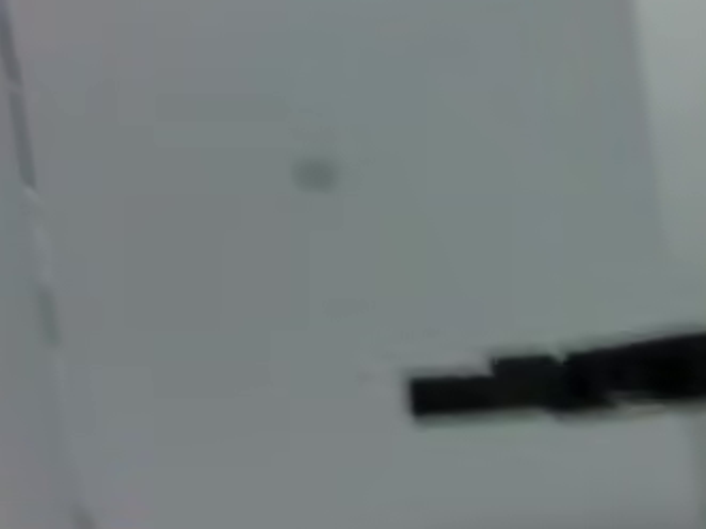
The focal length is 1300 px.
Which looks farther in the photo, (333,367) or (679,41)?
(679,41)

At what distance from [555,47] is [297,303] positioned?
0.795 feet

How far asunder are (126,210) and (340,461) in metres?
0.23

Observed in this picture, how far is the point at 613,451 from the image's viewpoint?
88.5 cm

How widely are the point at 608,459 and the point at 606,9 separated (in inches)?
11.68

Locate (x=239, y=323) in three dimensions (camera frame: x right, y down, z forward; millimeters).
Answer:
(-80, 41, 910)

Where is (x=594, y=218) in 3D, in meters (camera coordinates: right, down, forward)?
(0.157, -0.030, 0.863)

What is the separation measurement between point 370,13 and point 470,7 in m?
0.07

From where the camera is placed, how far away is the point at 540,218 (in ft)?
2.85

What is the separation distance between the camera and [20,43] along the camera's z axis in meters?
0.92

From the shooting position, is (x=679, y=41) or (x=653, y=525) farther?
(x=679, y=41)

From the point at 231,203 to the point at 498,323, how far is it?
20.2 cm

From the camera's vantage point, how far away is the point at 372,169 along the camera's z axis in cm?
88.6

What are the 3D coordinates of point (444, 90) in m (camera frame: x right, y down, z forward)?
(0.061, -0.116, 0.874)

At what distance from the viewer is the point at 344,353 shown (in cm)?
89.8

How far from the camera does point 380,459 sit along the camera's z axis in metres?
0.90

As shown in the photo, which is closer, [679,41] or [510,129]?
[510,129]

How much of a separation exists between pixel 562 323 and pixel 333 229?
16.6 cm

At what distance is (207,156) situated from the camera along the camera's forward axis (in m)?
0.91

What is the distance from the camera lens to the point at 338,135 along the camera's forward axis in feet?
2.91

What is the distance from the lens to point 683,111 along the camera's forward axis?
141.7cm
